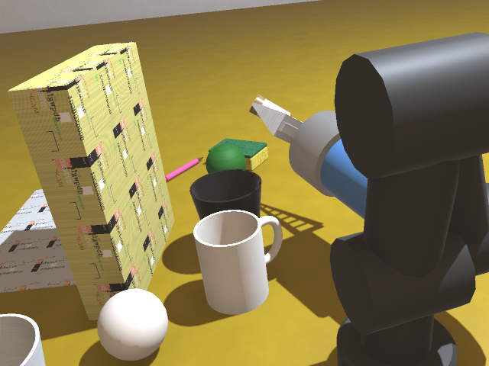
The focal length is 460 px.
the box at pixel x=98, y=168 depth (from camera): 436mm
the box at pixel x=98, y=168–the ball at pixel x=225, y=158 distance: 313mm
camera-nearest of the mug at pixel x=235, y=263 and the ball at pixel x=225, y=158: the mug
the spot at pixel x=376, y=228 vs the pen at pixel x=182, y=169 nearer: the spot at pixel x=376, y=228
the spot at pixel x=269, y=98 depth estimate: 1182mm
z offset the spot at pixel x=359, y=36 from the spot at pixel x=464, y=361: 1390mm
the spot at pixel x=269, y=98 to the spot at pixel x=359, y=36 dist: 805mm
